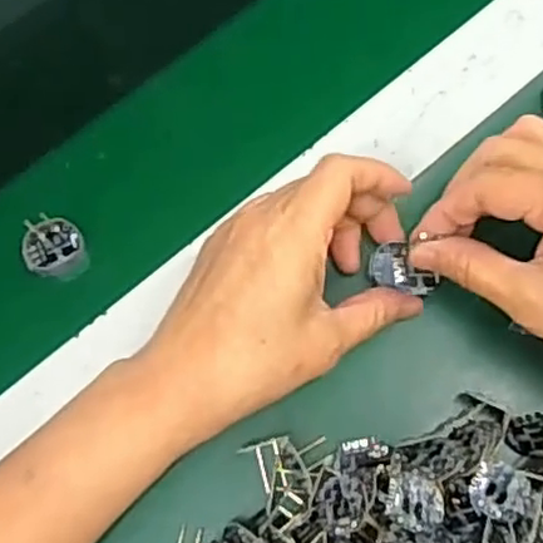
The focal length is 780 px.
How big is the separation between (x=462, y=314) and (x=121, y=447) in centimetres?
17.4

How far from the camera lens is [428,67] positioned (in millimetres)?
410

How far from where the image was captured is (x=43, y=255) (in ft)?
1.325

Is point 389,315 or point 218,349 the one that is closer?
point 218,349

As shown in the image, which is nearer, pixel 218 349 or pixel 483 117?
pixel 218 349

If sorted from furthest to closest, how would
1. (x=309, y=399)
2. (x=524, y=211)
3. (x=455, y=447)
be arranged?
(x=309, y=399) > (x=455, y=447) > (x=524, y=211)

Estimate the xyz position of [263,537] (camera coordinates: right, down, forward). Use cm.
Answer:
(-0.3, 11.0, 34.6)

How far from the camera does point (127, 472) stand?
1.025 feet

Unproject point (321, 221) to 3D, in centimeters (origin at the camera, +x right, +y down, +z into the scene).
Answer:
(2.1, -2.1, 32.4)

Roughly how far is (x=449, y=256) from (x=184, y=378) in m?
0.124

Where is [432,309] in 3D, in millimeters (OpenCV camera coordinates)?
(80, 18, 387)

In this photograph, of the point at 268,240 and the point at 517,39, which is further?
the point at 517,39

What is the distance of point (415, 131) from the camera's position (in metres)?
0.400

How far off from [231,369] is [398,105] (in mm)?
176

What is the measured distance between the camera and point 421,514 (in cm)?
33.1

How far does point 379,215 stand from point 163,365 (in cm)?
12.4

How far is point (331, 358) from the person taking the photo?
13.32 inches

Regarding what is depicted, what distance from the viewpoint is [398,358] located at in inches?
15.11

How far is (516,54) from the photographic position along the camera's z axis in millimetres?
401

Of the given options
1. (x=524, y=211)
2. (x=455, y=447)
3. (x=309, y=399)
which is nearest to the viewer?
(x=524, y=211)

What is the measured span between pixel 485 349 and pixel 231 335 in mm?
133

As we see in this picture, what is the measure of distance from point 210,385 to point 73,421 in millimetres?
58

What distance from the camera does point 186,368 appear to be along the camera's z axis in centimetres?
31.9
